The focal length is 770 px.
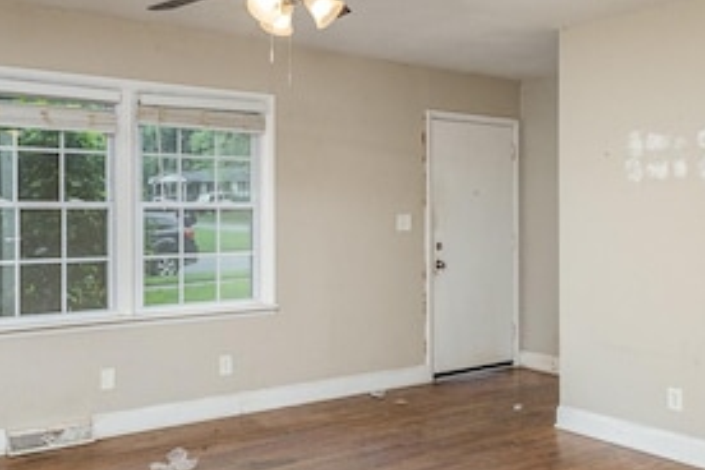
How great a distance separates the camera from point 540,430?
4739 mm

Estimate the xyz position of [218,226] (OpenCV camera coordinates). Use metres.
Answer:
(-0.88, -0.06, 5.08)

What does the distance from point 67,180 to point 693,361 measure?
3.59m

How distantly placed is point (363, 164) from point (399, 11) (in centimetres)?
152

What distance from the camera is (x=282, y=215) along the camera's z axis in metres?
5.26

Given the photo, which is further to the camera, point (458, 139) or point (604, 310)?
point (458, 139)

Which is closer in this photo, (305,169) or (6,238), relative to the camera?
(6,238)

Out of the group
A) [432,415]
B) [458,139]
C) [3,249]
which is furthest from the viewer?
[458,139]

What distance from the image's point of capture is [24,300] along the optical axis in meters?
4.32

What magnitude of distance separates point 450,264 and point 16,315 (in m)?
3.25

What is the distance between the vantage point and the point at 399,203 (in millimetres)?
5850

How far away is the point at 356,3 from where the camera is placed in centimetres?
417

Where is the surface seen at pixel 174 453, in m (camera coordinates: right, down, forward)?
(-0.95, 1.17, 4.17)

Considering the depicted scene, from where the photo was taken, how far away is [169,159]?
4.83 meters

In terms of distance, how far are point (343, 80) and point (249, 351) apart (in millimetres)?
2011

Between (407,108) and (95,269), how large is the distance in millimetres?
2595

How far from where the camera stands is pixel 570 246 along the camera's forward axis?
4.76 meters

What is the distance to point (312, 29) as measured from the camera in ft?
15.9

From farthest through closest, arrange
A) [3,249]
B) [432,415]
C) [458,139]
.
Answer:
1. [458,139]
2. [432,415]
3. [3,249]

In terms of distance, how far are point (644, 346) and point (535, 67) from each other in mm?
2510

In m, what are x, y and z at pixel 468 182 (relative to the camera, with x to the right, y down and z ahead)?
(0.94, -0.43, 6.26)

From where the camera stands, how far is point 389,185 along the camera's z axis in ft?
19.0

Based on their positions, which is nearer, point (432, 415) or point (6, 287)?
point (6, 287)
